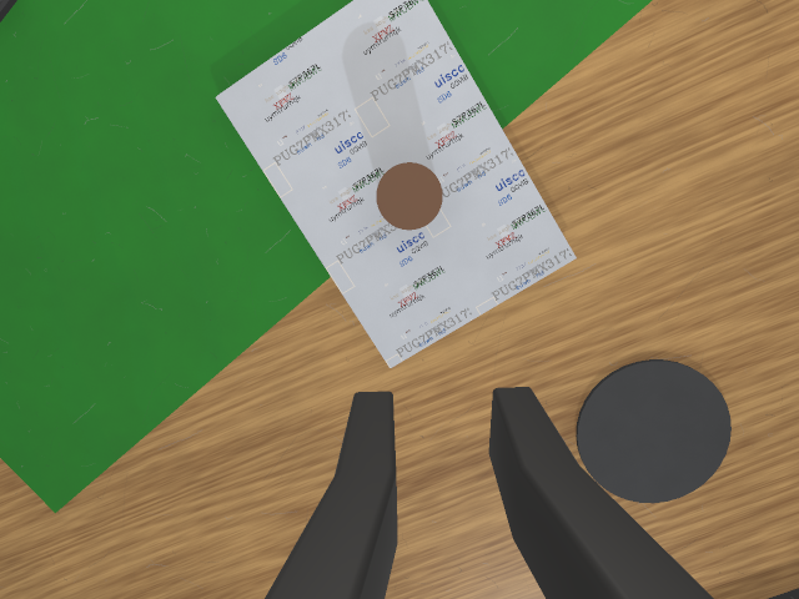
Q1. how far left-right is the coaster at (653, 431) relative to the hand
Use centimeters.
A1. Right by 17.1 centimeters.

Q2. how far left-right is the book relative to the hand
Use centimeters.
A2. Left by 1.3 centimeters.

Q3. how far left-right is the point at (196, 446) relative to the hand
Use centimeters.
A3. Left by 14.5 centimeters.

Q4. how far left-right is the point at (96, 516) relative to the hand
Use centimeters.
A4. Left by 22.4 centimeters.

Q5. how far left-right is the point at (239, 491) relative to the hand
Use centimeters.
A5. Left by 11.6 centimeters.

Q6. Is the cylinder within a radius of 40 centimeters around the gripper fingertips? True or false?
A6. True.

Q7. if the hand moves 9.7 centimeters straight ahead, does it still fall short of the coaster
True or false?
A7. True.

